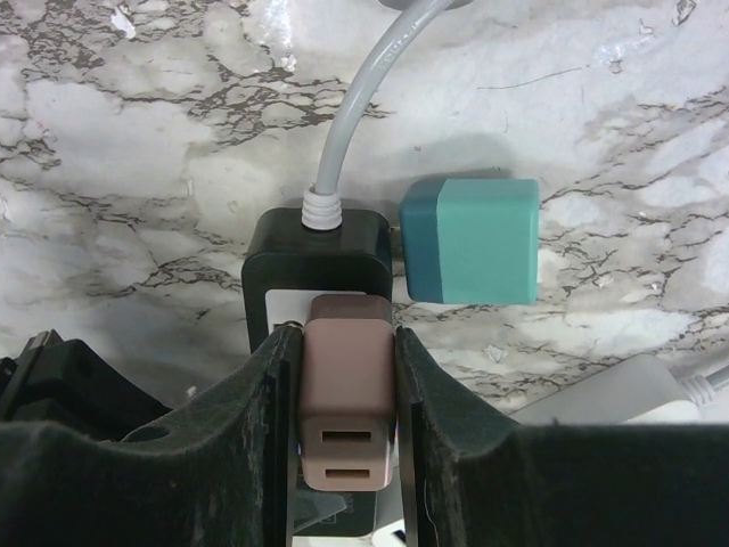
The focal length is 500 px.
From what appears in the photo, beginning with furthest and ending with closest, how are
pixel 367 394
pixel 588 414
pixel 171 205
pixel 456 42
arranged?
pixel 588 414
pixel 171 205
pixel 456 42
pixel 367 394

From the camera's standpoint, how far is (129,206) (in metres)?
0.19

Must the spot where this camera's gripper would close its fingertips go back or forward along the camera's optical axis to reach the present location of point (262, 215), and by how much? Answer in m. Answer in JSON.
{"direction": "forward", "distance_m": 0.029}

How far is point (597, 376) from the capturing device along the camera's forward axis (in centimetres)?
22.8

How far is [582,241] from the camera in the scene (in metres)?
0.20

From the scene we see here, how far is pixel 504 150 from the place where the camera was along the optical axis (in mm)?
182

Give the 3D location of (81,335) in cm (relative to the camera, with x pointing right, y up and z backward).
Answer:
(-12.6, -2.8, -21.9)

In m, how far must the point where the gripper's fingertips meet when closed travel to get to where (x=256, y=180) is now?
0.08

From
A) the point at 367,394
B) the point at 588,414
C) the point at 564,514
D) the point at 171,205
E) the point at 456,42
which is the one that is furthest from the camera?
the point at 588,414

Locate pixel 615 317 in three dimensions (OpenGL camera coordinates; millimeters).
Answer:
(110, -19, -215)

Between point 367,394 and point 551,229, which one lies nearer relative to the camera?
point 367,394

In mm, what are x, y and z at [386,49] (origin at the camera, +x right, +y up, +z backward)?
(7, 69, -151)

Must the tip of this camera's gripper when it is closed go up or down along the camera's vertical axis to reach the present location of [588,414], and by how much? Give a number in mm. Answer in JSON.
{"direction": "down", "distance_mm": 42}

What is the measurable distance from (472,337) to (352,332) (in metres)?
0.10

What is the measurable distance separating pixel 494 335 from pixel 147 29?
17.8cm

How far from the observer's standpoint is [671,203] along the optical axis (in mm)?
191

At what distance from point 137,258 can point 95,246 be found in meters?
0.02

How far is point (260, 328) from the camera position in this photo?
16.9cm

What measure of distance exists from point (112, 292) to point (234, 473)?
0.17 meters

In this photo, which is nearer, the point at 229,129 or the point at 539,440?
the point at 539,440

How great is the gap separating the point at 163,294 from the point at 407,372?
0.14 m

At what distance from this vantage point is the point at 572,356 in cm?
22.4

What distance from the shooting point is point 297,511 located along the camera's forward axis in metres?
0.20

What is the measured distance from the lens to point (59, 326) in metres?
0.22

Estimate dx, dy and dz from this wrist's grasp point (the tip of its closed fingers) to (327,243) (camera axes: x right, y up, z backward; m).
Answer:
(-0.007, 0.029, -0.011)

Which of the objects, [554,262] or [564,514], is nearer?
[564,514]

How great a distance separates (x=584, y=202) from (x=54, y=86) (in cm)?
19.9
